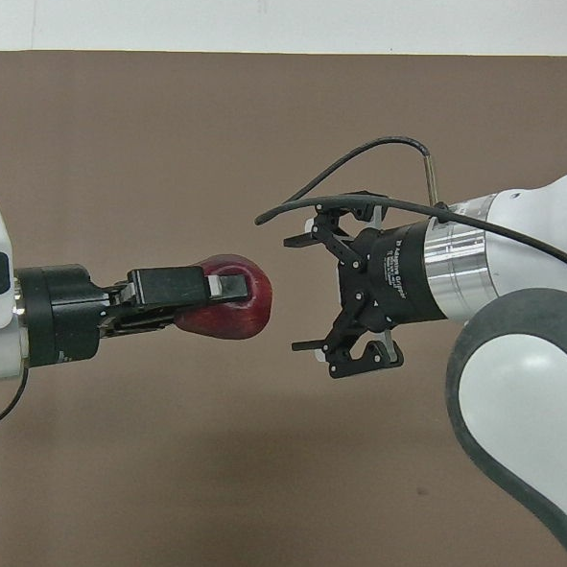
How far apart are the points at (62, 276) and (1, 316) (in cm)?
5.8
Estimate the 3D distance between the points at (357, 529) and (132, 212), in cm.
51.5
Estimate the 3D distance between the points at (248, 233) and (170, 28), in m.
0.322
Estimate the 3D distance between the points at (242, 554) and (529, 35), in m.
0.816
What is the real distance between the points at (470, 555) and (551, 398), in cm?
61.7
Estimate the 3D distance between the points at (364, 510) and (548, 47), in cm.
69.5
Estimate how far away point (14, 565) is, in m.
0.823
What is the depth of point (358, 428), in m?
0.855
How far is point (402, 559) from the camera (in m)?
0.843
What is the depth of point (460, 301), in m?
0.442
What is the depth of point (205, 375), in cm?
86.5
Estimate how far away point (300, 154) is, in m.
0.914
